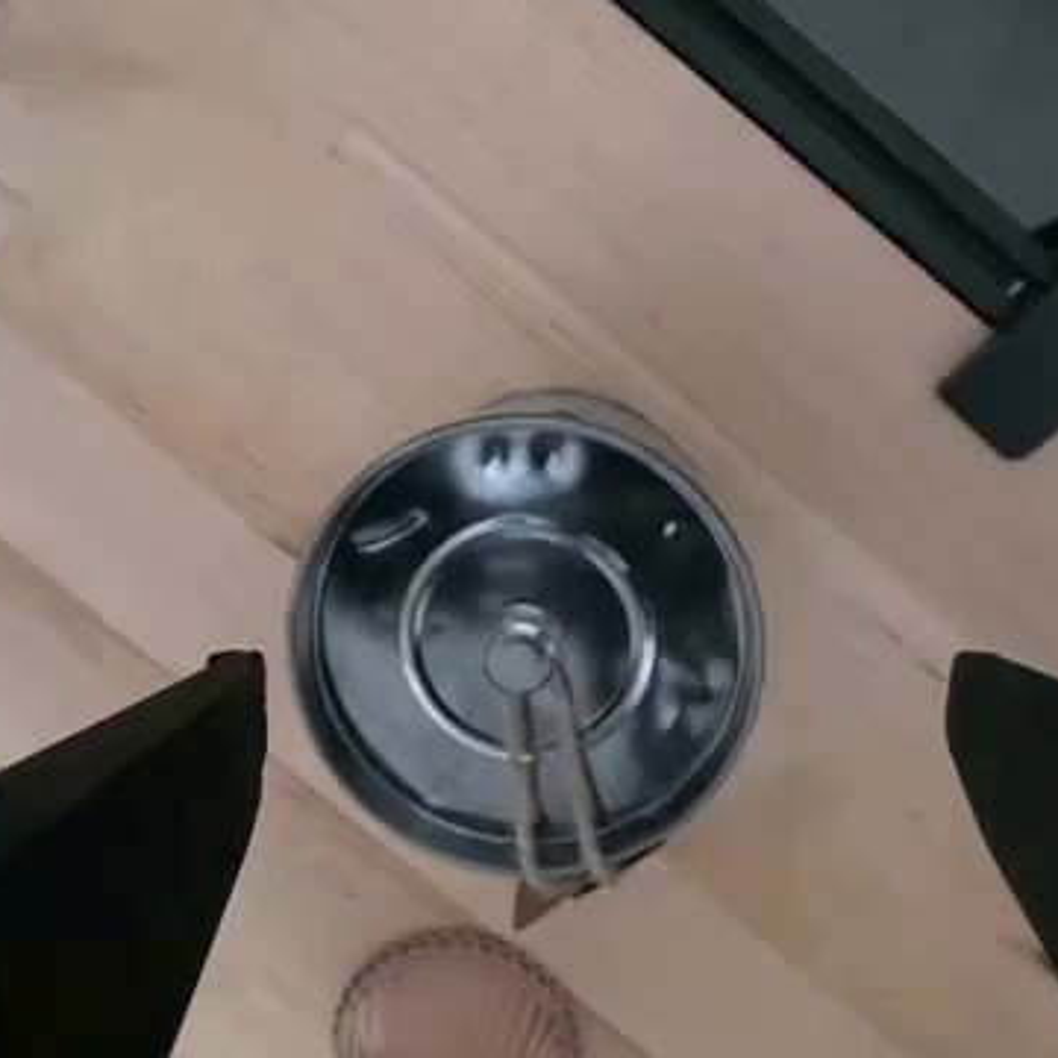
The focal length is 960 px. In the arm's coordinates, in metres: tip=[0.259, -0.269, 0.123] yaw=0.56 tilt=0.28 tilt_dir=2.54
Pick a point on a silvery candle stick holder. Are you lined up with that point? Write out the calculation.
Silvery candle stick holder: pixel (527, 677)
Where the gripper would land: (628, 631)
Gap right in the picture ≈ -0.017 m
Gap up in the picture ≈ -0.008 m
Picture right, in the arm's axes = (cos(yaw), sin(yaw)) = (cos(0.56), sin(0.56)) = (0.847, 0.531)
Picture up, in the arm's axes = (-sin(yaw), cos(yaw)) = (-0.531, 0.847)
Move = gap right × picture right + gap up × picture up = -0.017 × (0.847, 0.531) + (-0.008) × (-0.531, 0.847) = (-0.010, -0.016) m
New position = tip + move = (0.259, -0.269) + (-0.010, -0.016) = (0.249, -0.285) m
Distance to move = √((-0.010)² + (-0.016)²) = 0.019 m
Lined up (within 0.02 m)? 0.019 < 0.02, so yes
